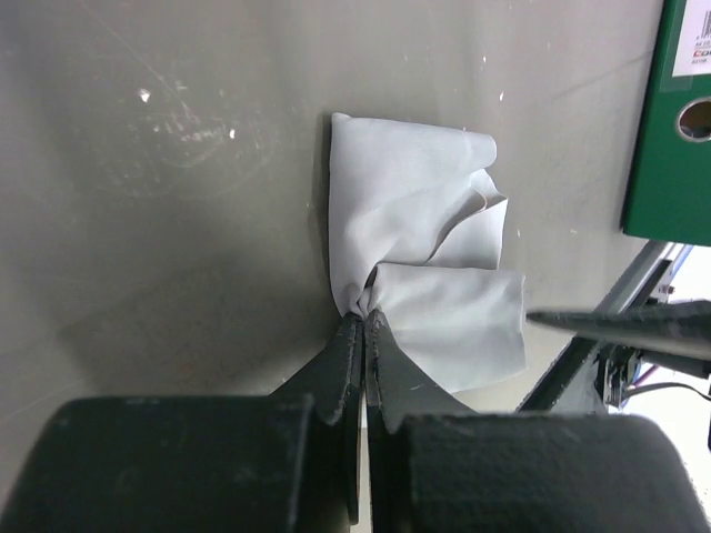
Does the hand's line of travel pass the small white cloth roll at a distance of 1.2cm or less? No.
I want to know how far the green binder is from the camera. (in cm) No need to be exact. Digits only. 32
How much reach is still needed along the approach axis to get level with the small white cloth roll? (in cm) No need to be exact. Digits only. 4
Estimate the left/right move needed to align the gripper with the green binder. (in cm) No need to be exact. right: 23
